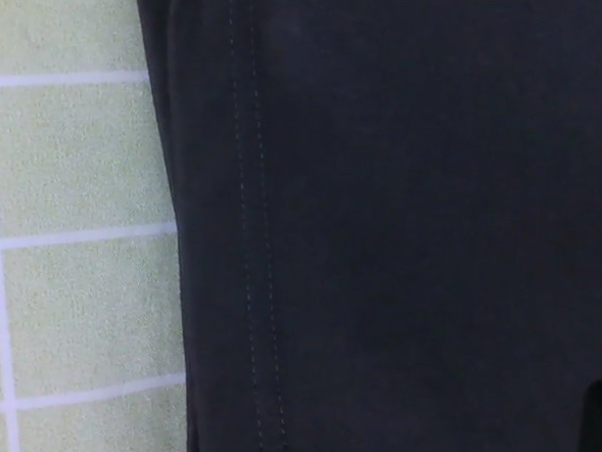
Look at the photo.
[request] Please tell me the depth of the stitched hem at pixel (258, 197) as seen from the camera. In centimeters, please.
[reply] I'd say 24.9 cm.
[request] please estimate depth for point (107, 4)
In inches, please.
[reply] 9.4 in, roughly.
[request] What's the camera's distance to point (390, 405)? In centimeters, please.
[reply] Around 25.9 cm.
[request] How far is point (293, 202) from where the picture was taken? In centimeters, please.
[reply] Roughly 25.2 cm.
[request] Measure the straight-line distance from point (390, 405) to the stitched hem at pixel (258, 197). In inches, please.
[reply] 2.7 in or so.
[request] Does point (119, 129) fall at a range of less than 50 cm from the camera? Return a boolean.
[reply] true
